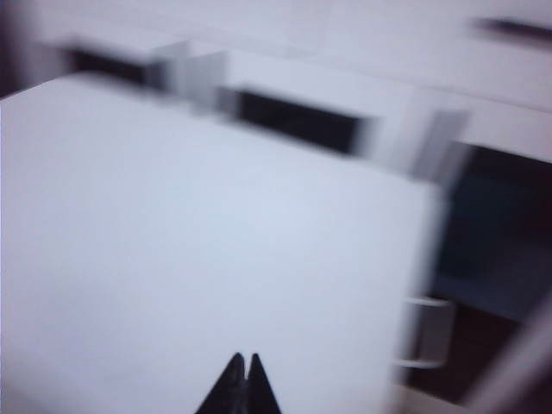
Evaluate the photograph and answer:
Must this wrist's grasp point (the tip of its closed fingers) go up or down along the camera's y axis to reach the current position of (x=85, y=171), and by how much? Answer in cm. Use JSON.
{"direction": "up", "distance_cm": 8.4}

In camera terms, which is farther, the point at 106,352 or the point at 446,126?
the point at 446,126

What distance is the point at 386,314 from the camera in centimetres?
39.3

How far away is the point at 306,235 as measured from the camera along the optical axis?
18.62 inches

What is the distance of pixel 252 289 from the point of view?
40.5 centimetres

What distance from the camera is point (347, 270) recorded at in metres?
0.43

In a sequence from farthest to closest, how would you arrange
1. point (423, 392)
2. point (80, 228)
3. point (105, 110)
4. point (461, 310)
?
point (423, 392) → point (461, 310) → point (105, 110) → point (80, 228)

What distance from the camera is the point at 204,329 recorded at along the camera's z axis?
0.36m

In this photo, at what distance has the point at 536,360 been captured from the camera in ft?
2.57

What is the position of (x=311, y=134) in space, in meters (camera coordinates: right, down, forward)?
(0.053, -0.122, 0.673)

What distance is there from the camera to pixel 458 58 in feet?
1.71

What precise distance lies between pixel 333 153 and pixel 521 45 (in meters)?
0.30

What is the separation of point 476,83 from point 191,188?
40.8 cm

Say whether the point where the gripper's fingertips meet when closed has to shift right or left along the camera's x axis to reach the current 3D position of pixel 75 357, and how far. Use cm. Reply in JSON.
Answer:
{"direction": "left", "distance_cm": 16.5}

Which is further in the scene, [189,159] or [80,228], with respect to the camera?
[189,159]

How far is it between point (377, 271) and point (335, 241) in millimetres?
61

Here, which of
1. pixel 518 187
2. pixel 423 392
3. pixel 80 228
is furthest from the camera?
pixel 423 392

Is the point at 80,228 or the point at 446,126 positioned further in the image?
the point at 446,126

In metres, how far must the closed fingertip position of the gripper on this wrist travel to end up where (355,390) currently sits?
0.27

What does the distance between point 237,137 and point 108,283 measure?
1.056 ft

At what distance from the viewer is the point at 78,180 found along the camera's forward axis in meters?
0.52

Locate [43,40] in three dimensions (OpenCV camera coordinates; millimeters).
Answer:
(-466, -325, 771)

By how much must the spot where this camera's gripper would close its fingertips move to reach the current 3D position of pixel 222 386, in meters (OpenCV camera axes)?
(-0.003, 0.001, -0.013)

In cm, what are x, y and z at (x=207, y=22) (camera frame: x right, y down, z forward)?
(-11.6, -28.9, 62.2)

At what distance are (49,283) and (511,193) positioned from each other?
0.64 meters

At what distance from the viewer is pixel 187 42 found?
2.151 ft

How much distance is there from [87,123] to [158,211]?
0.26m
